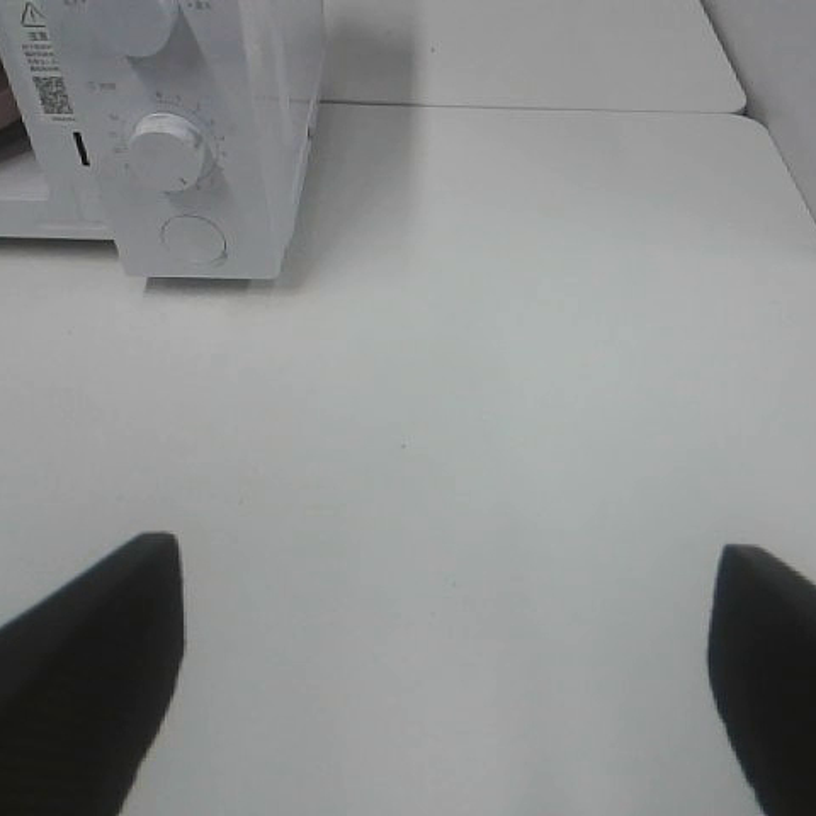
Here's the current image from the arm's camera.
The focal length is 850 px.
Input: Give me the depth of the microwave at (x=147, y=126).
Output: 43.2 centimetres
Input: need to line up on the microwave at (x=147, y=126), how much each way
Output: 14.9 centimetres to the left, 3.7 centimetres up
